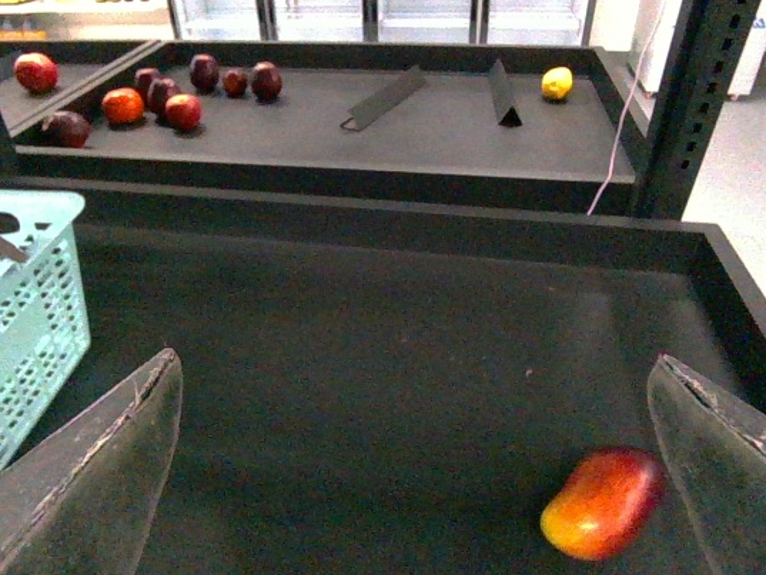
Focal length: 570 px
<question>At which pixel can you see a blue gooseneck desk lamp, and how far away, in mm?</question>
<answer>Not in view.</answer>
